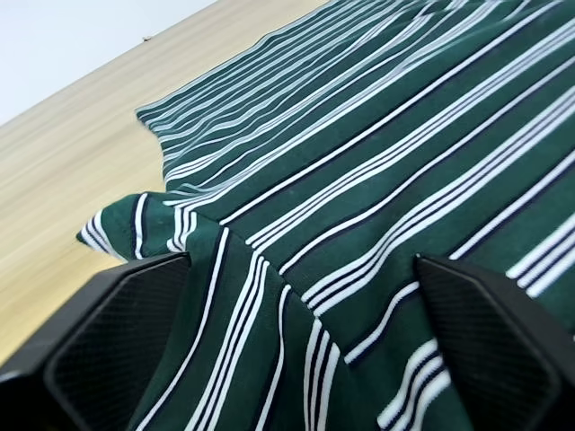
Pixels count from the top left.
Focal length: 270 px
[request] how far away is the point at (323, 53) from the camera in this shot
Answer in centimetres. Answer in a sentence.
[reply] From the viewpoint of this photo, the point at (323, 53) is 24.8 cm away.
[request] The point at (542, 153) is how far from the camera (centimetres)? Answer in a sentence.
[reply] Seen from the camera, the point at (542, 153) lies at a depth of 10.8 cm.
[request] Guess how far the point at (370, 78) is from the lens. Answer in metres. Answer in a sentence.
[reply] The point at (370, 78) lies at roughly 0.179 m from the camera.
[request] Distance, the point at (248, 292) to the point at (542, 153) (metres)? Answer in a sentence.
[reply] The vector from the point at (248, 292) to the point at (542, 153) has a length of 0.128 m.
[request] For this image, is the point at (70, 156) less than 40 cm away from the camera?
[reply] yes
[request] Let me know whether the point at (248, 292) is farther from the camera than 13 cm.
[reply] no
